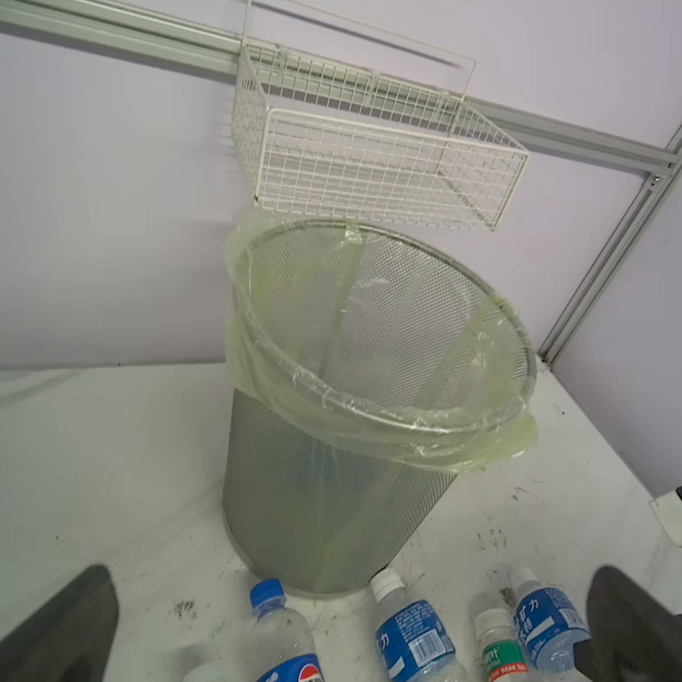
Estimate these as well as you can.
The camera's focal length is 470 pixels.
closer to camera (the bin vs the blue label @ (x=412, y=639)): The blue label
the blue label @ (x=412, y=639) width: 2.4 in
